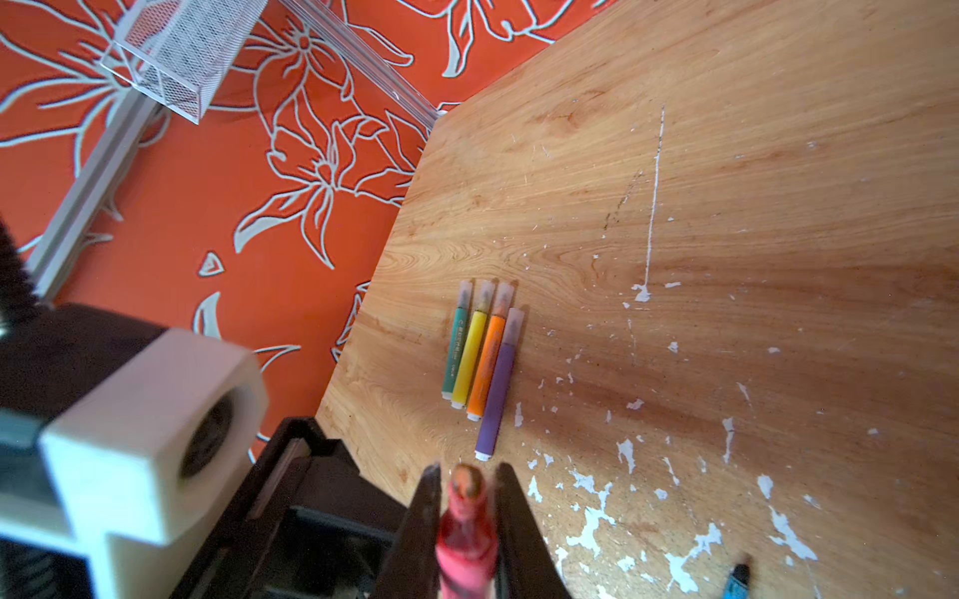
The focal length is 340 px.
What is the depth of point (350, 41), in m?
0.679
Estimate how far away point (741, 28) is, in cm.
27.6
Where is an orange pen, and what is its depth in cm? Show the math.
Pixel: (504, 294)
Edges: (473, 420), (506, 284)
Size in pixels = √((506 - 473)² + (420 - 284)²) = 140 px
Actual size ≈ 13.4 cm
Depth = focal length · actual size / size in pixels = 340 · 13.4 / 140 = 32.5 cm
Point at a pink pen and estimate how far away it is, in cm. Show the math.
Pixel: (467, 543)
Edges: (438, 531), (495, 531)
Size in pixels = 495 - 438 = 57 px
Actual size ≈ 1.2 cm
Depth = focal length · actual size / size in pixels = 340 · 1.2 / 57 = 7.2 cm
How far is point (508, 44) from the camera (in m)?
0.569
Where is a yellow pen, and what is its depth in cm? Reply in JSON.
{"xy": [477, 323], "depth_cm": 37.1}
